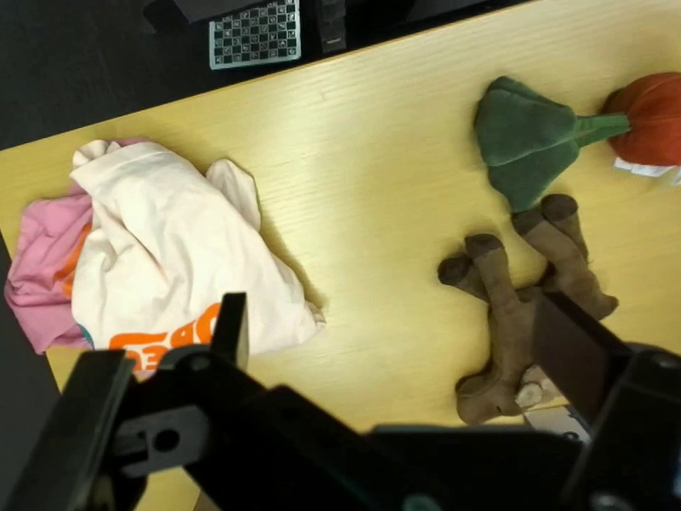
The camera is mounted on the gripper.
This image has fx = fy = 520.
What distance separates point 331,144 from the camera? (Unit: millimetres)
It's 523 millimetres away.
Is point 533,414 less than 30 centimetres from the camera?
no
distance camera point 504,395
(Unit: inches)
Point 504,395 sits about 21.1 inches away.
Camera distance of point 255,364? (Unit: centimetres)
56.5 centimetres.
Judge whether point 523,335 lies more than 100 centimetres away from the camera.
no
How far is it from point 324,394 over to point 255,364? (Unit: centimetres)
Best guess: 8.2 centimetres.
